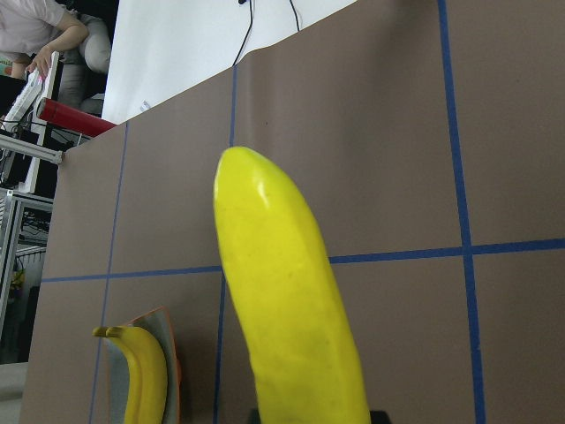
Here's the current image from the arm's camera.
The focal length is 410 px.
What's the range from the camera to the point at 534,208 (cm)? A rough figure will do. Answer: Maybe 42 cm.
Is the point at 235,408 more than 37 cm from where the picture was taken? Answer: yep
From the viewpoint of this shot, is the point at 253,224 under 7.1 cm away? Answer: nope
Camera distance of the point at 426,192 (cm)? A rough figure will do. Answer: Its depth is about 50 cm.
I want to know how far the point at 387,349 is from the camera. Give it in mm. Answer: Its depth is about 494 mm.
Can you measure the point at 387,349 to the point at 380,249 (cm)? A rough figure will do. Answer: About 12 cm apart.
